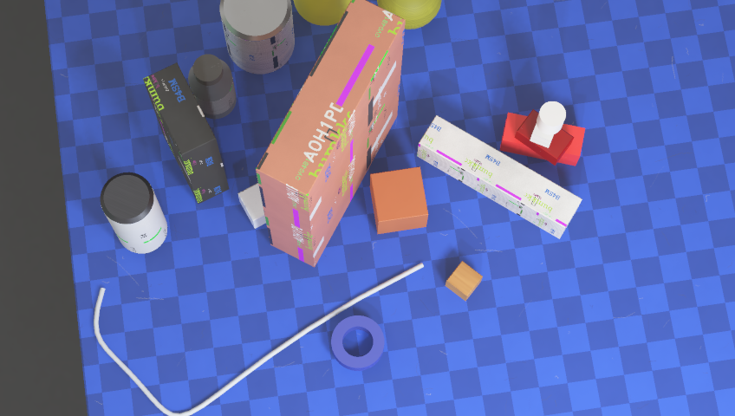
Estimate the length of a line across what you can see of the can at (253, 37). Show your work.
Actual size ≈ 7.6 cm
Edge pixels: (225, 37), (294, 37)
Size in the image = 294 - 225 = 69 px
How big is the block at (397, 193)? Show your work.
Actual size ≈ 6.5 cm
Edge pixels: (394, 171), (403, 230)
Size in the image = √((403 - 394)² + (230 - 171)²) = 60 px
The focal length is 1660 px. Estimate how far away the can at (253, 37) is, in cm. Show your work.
Distance from the camera = focal length × actual size / size in the image = 1660 × 7.6 / 69 = 182.8 cm
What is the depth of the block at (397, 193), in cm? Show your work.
Distance from the camera = focal length × actual size / size in the image = 1660 × 6.5 / 60 = 179.8 cm
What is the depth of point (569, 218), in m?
1.72
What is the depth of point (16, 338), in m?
2.36
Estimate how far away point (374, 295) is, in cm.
175.0
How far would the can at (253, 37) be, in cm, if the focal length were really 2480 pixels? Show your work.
Distance from the camera = focal length × actual size / size in the image = 2480 × 7.6 / 69 = 273.2 cm
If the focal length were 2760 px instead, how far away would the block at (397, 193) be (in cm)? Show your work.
Distance from the camera = focal length × actual size / size in the image = 2760 × 6.5 / 60 = 299.0 cm
